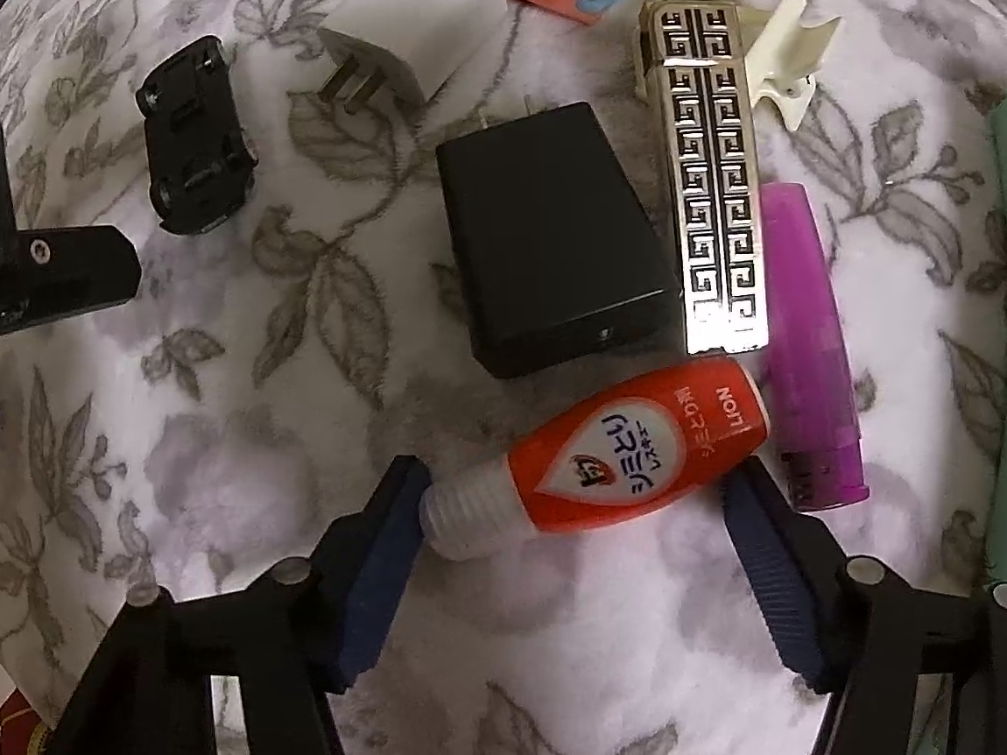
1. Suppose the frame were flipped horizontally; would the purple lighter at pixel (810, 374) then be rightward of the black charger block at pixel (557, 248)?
No
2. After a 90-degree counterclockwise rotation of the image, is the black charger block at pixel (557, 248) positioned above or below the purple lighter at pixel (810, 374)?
Below
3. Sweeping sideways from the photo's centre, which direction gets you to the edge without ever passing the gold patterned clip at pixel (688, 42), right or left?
Left
